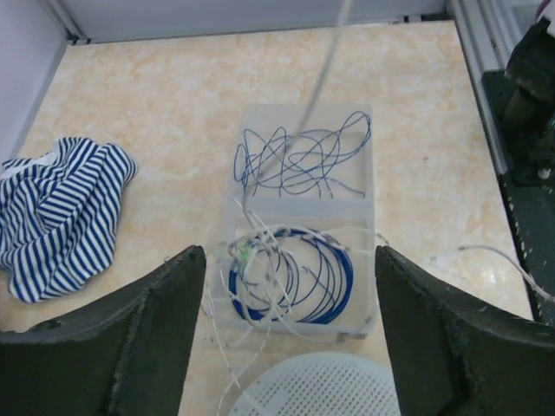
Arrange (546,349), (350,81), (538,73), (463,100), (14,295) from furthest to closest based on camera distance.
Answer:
(350,81) > (463,100) > (14,295) > (538,73) > (546,349)

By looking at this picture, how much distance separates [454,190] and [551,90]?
0.150 m

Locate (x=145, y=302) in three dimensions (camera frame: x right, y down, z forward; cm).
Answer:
(-3.1, 2.3, 9.0)

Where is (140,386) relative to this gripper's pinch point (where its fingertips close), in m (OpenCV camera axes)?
(-0.036, 0.022, -0.062)

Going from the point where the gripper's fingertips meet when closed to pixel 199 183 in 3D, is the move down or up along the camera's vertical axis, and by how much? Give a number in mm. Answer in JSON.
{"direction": "up", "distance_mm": 54}

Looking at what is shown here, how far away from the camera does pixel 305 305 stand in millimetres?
427

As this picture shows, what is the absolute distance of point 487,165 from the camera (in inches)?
19.15

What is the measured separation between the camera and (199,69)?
639mm

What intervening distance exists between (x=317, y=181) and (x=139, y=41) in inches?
18.15

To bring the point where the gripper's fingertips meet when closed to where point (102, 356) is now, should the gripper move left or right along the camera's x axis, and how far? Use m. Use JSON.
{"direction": "left", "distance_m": 0.037}

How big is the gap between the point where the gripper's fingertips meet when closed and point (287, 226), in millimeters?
318

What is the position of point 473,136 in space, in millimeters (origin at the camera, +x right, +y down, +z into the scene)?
(273, -99, 509)

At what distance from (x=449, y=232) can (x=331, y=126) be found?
0.716 ft

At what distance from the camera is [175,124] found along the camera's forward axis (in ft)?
1.926

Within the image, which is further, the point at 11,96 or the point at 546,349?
the point at 11,96

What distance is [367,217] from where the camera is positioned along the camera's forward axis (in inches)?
18.38

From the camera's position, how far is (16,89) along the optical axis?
0.641m

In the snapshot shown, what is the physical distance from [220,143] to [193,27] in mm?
346

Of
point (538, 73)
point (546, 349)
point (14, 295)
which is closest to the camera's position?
point (546, 349)

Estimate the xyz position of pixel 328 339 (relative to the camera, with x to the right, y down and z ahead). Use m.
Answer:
(0.056, 0.144, 0.410)

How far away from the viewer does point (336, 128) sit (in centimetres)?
53.6

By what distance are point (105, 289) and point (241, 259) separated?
0.580ft

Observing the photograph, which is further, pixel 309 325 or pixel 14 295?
pixel 14 295

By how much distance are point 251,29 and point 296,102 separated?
19.9cm

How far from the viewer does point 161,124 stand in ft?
1.937

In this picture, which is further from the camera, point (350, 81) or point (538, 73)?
point (350, 81)

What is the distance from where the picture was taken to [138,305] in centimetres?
8.7
